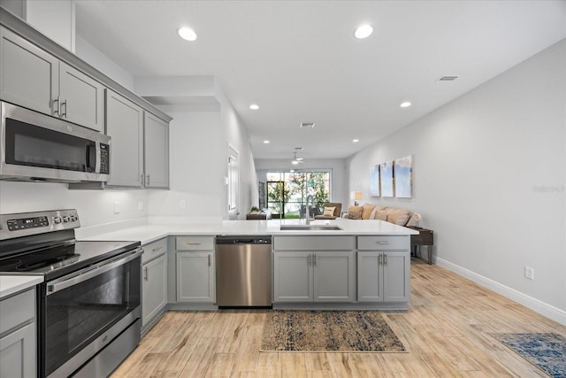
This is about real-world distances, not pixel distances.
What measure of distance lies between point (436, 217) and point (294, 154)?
6.18 meters

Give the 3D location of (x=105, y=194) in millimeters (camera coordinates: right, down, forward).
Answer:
(-1759, 53, 2809)

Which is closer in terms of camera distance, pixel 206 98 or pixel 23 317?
pixel 23 317

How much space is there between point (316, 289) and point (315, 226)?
74 cm

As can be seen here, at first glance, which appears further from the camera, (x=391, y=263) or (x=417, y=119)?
(x=417, y=119)

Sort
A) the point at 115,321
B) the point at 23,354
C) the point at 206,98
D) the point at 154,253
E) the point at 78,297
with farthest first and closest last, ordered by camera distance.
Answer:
the point at 206,98
the point at 154,253
the point at 115,321
the point at 78,297
the point at 23,354

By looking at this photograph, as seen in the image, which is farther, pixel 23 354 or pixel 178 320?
pixel 178 320

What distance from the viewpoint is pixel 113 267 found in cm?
196

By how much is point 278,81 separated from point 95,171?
2.33 metres

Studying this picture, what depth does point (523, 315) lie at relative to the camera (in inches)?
113

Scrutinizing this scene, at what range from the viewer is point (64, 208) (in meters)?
2.26

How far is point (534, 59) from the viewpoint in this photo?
2.96 metres

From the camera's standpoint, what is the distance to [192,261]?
297 cm

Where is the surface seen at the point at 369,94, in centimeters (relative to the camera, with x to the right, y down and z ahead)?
(123, -135, 404)

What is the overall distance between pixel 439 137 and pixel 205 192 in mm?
3946

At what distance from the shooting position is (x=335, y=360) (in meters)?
2.12

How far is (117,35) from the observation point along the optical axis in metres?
2.51

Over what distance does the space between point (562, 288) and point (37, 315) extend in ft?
13.4

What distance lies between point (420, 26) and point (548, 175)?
1997 millimetres

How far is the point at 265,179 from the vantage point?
1184 centimetres

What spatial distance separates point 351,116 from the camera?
5262mm

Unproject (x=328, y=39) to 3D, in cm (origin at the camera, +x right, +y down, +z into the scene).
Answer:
(42, -137, 259)

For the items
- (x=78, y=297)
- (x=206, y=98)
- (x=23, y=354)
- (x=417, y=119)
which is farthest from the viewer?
(x=417, y=119)
